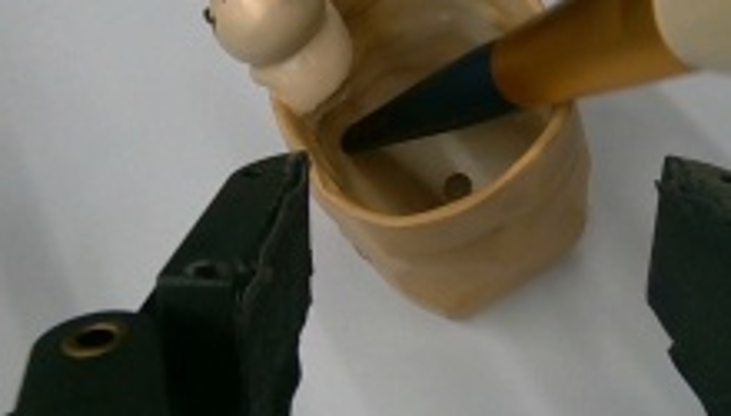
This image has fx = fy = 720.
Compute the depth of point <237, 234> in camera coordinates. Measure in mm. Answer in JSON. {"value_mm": 82}
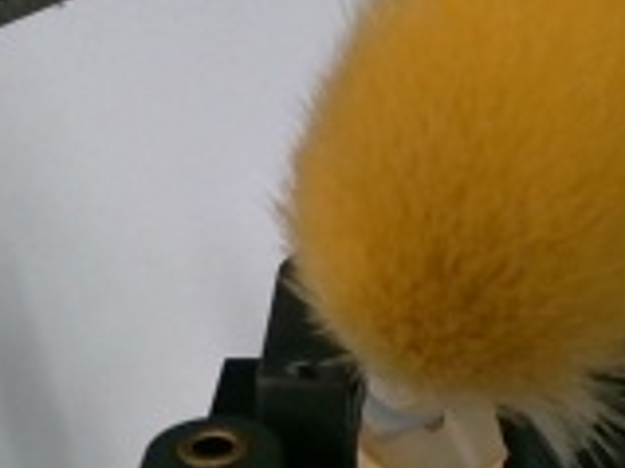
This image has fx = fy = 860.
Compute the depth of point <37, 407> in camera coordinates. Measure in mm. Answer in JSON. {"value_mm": 343}
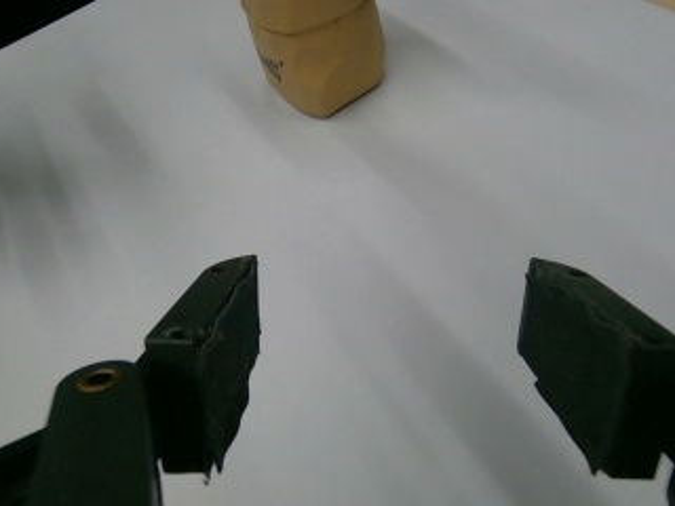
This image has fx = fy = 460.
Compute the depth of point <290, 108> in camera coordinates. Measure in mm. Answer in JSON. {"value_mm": 295}
